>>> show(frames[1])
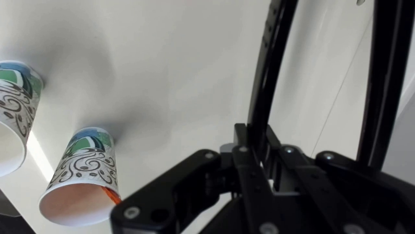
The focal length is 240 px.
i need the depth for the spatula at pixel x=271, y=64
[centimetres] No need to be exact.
12 cm.

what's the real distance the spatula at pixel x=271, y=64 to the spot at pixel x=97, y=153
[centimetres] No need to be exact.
27 cm.

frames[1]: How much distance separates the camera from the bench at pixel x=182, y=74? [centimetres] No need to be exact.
34 cm.

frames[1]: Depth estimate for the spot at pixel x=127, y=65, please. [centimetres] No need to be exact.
31 cm.

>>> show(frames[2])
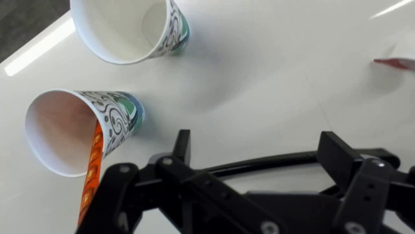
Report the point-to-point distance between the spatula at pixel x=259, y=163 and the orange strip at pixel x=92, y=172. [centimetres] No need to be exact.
20 cm.

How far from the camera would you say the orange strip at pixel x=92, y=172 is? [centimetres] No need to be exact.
21 cm.

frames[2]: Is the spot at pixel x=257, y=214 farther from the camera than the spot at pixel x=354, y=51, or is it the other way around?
The spot at pixel x=354, y=51.

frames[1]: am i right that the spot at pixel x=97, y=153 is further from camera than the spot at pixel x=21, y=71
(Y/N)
Y.

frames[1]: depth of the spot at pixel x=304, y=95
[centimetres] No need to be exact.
41 cm.

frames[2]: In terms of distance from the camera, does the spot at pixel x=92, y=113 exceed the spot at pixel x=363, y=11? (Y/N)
Y.

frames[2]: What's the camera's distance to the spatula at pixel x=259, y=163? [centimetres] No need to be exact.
31 cm.

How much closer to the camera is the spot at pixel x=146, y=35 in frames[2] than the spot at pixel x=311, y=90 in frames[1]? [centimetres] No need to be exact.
11 cm.

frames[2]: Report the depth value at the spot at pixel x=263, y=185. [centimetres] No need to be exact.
32 cm.

